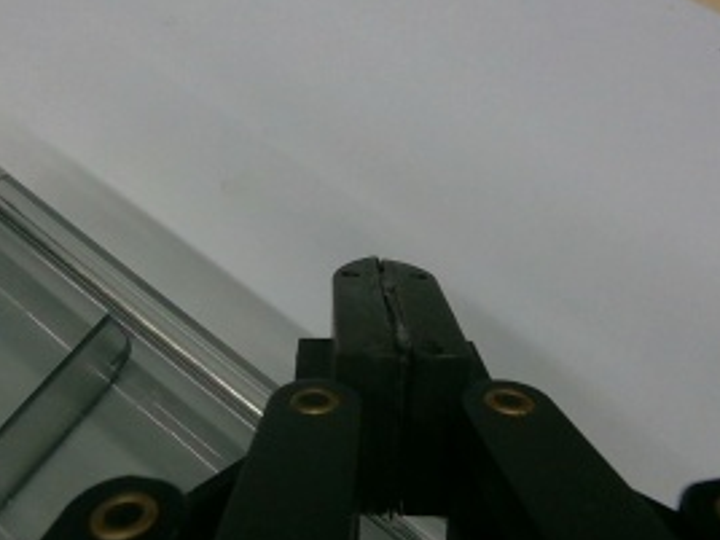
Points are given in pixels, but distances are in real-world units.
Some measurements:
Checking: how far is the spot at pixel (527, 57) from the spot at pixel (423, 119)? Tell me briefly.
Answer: About 4.1 centimeters apart.
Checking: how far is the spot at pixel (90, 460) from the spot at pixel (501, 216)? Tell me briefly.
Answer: About 12.0 centimeters apart.
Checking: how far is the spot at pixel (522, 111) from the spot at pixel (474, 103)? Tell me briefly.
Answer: About 1.4 centimeters apart.
